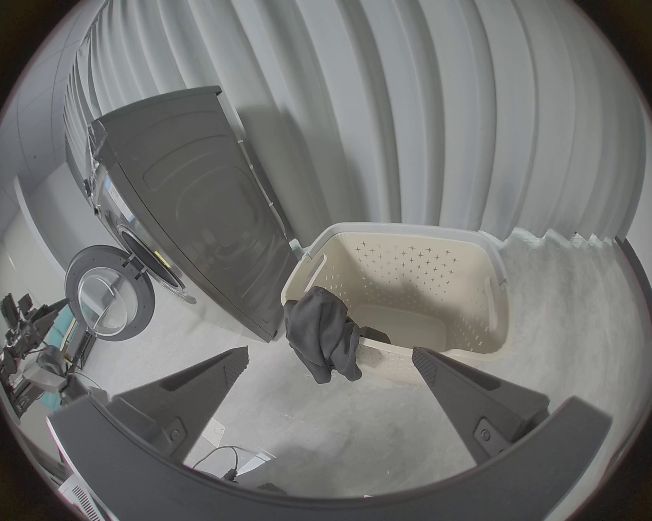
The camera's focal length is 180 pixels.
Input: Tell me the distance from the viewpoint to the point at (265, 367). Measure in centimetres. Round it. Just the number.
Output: 58
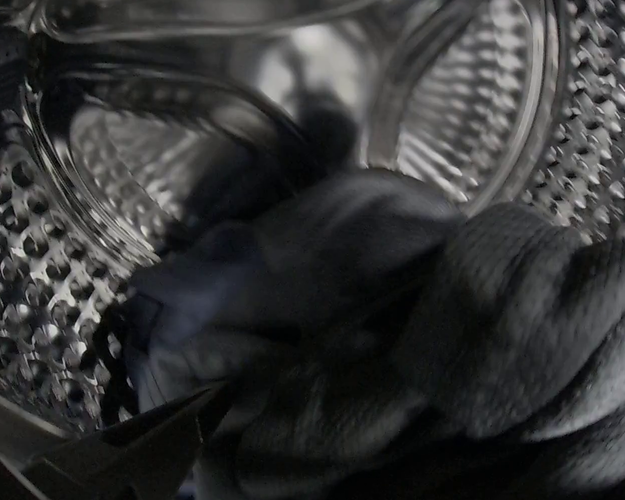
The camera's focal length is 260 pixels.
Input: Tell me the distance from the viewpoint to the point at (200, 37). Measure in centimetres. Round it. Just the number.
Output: 14
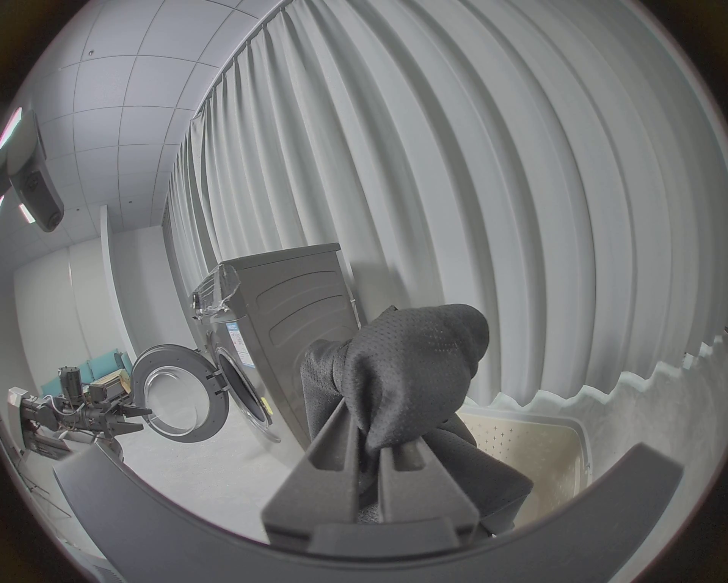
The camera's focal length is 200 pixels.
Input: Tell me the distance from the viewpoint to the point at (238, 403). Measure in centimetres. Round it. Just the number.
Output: 71
